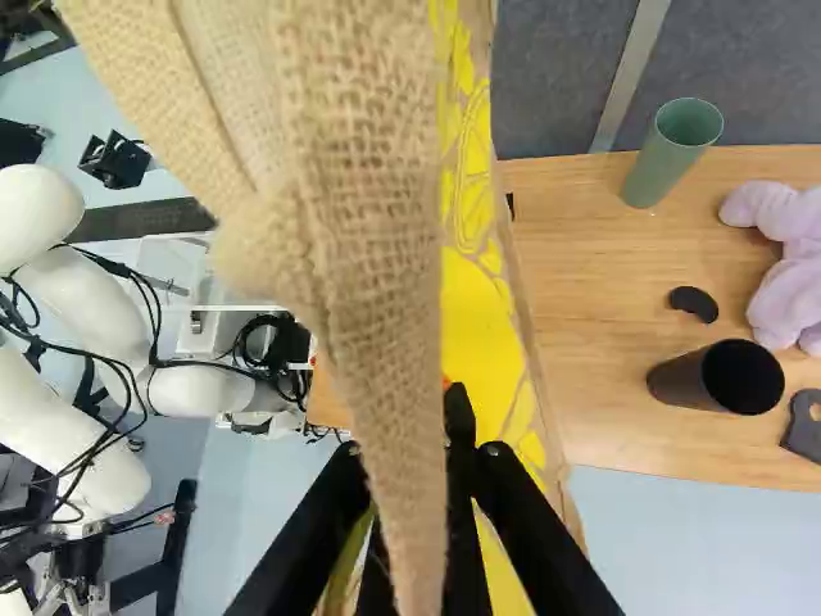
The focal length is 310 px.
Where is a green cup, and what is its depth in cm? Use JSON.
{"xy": [688, 125], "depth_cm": 46.6}
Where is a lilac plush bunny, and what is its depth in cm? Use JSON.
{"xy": [774, 326], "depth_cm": 43.6}
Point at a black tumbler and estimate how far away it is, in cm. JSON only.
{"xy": [731, 375], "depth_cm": 40.3}
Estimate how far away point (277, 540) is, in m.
0.093
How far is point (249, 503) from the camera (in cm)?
136.5
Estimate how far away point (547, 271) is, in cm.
59.3
